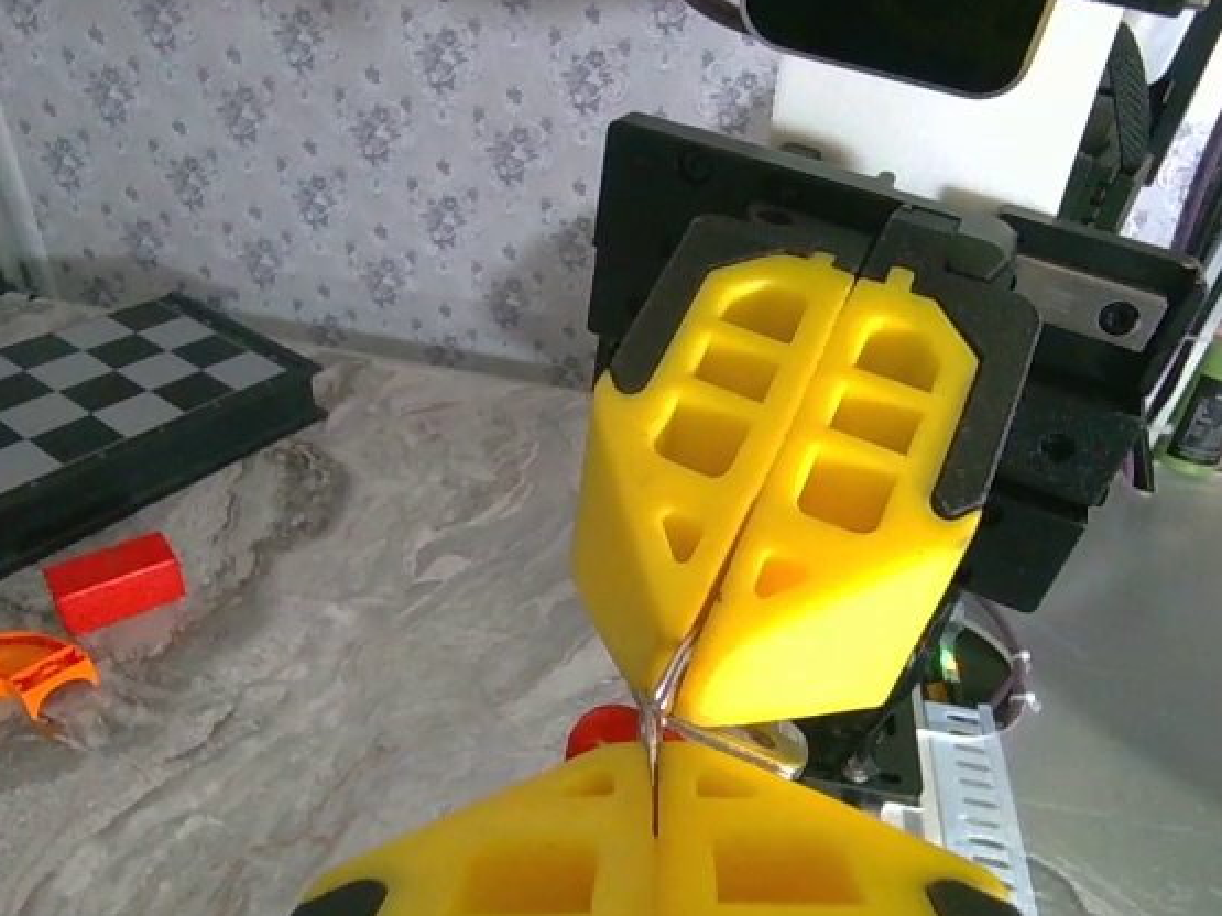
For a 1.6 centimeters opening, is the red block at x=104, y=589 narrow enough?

No.

